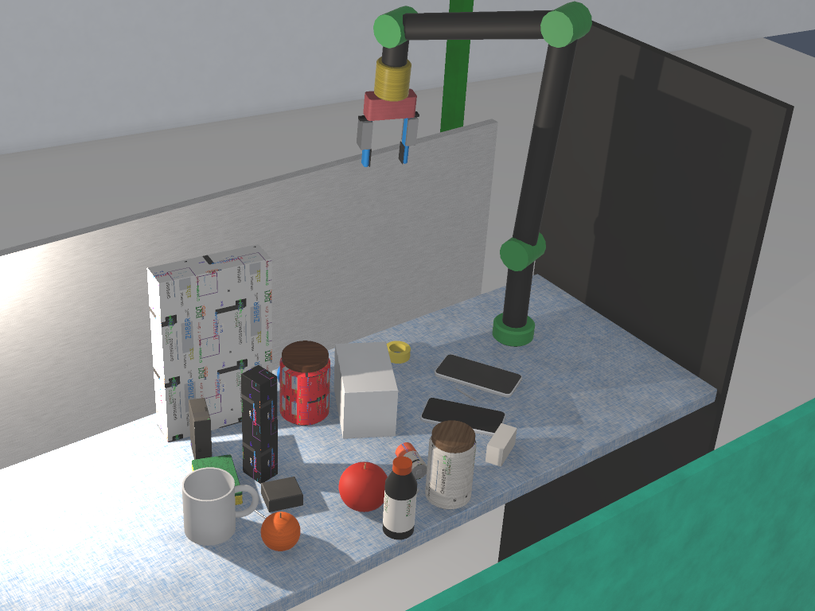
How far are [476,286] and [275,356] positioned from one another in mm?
544

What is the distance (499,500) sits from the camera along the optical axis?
206.7 cm

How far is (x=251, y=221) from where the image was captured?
2.38 meters

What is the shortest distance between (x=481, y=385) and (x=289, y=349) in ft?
1.25

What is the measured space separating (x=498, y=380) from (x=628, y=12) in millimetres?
4283

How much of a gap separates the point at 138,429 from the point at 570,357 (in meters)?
0.83

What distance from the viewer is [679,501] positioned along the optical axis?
1713 millimetres

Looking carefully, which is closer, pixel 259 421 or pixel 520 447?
pixel 259 421

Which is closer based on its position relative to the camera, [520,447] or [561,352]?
[520,447]

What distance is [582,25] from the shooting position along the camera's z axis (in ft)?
6.88

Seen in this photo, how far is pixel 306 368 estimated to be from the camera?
2.12 meters

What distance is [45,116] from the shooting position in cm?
502.1

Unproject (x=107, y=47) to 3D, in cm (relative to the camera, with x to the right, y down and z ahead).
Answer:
(-120.2, -103.6, 500.1)

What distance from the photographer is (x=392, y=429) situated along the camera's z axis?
2.17m

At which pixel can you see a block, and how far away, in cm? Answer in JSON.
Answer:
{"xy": [282, 494], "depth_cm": 199.2}

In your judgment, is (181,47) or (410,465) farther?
(181,47)

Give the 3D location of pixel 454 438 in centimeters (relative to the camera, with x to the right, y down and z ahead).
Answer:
(7.3, 21.0, 196.5)

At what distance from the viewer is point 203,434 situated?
6.708ft
